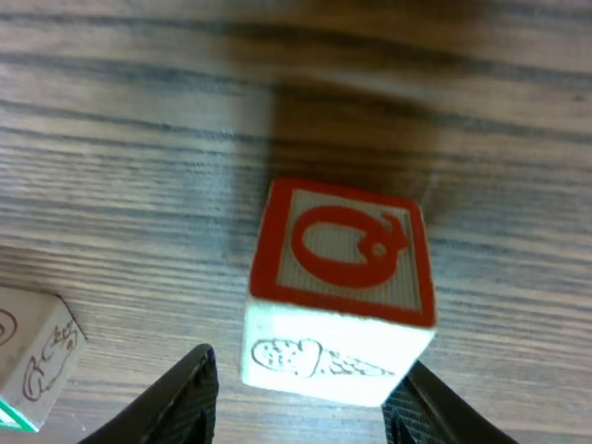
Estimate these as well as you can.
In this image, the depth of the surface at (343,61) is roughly 62 millimeters.
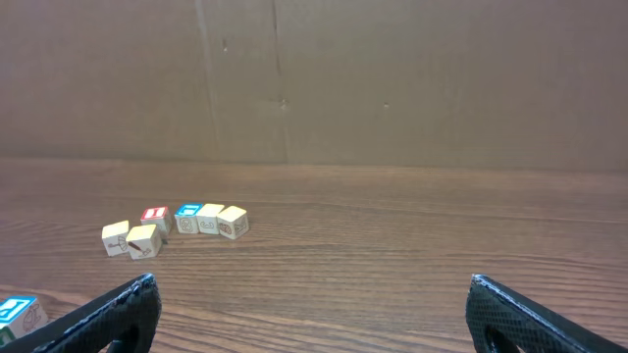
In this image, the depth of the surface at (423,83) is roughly 545 millimeters.
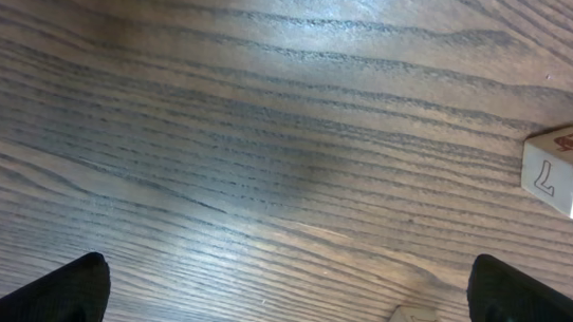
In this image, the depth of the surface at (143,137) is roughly 143 millimeters.
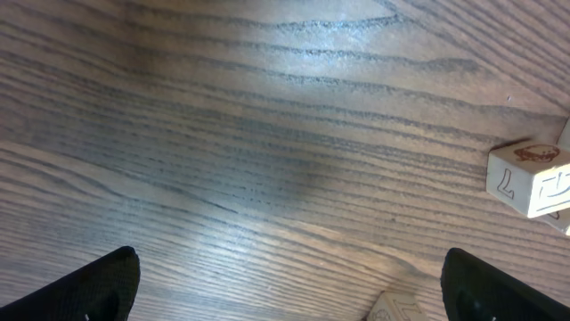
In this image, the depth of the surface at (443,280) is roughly 87 millimeters.
